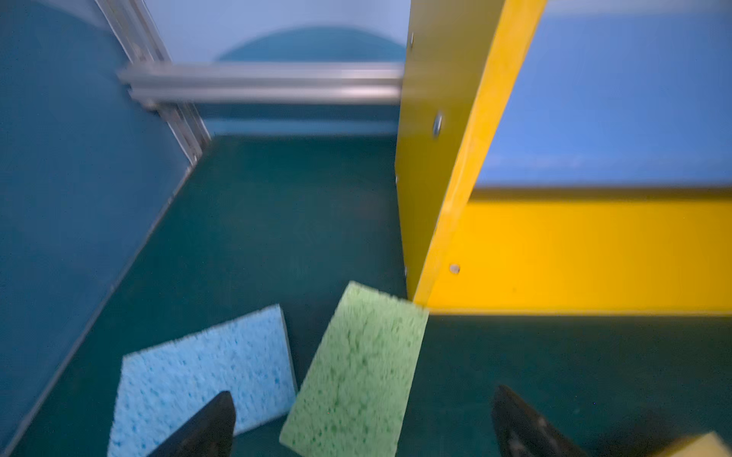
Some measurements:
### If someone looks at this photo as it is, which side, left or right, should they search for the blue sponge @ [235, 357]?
Left.

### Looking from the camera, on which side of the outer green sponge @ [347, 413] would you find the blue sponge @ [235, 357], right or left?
Left.

